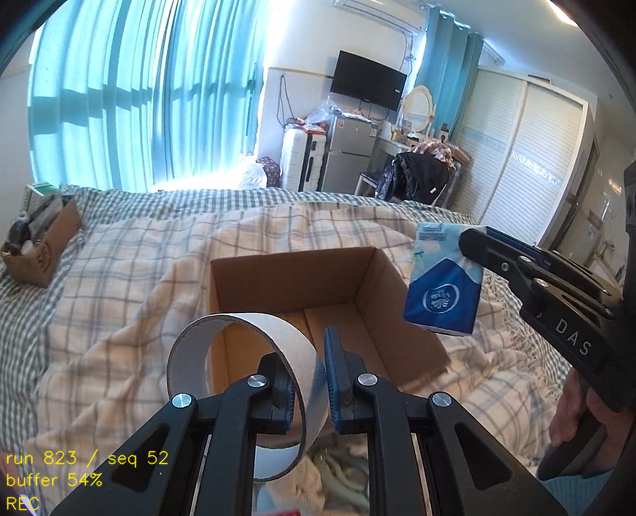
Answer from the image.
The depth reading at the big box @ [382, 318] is 32 centimeters.
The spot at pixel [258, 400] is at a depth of 7 centimeters.
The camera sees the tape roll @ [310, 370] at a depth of 9 centimeters.
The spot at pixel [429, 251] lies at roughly 16 centimeters from the camera.
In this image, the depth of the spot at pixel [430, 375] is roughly 19 centimeters.
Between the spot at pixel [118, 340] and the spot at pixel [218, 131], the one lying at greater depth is the spot at pixel [218, 131].
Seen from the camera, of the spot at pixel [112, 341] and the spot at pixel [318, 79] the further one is the spot at pixel [318, 79].
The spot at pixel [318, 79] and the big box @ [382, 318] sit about 221 centimeters from each other.
